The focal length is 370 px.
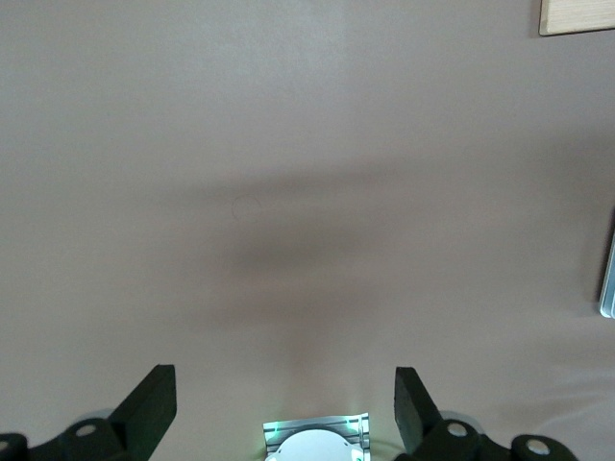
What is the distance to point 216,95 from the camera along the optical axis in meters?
0.482

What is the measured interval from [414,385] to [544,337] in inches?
25.62

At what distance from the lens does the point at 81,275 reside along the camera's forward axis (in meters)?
0.559

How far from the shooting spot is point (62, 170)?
50.4cm

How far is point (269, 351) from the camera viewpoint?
2.053 ft

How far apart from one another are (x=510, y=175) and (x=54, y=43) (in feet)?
2.068

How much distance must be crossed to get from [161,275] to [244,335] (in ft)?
0.539

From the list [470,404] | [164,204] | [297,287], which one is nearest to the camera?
[164,204]

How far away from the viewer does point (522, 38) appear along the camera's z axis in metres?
0.479

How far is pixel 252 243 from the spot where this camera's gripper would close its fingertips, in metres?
0.402

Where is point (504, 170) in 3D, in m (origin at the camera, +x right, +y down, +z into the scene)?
(0.282, -0.093, 0.539)

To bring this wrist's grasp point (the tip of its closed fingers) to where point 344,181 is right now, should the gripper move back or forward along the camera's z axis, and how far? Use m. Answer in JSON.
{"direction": "forward", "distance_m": 0.367}

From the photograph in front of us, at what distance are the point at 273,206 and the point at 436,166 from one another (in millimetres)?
241

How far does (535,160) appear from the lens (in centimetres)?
53.7

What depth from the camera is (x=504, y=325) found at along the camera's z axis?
634 mm

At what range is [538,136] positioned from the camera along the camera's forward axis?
524 mm

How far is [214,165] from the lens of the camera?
514 mm

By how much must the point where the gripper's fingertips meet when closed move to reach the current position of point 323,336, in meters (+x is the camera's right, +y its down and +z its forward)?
(0.032, 0.108, 0.457)

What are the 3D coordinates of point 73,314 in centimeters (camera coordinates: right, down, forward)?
(-37.3, 12.6, 58.2)

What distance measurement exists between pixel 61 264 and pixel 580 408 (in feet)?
3.127

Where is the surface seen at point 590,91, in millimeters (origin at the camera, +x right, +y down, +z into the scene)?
(384, -196, 507)

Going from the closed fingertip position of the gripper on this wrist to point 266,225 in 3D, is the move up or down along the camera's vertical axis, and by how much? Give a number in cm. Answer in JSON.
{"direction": "up", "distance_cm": 7.6}

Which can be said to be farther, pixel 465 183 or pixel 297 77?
pixel 465 183

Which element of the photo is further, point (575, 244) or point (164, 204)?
point (575, 244)

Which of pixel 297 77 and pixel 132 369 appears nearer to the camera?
pixel 297 77

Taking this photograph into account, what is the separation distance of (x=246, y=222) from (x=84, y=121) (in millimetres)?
249

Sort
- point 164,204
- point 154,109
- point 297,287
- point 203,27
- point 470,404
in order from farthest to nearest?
point 470,404 > point 297,287 > point 164,204 > point 154,109 > point 203,27
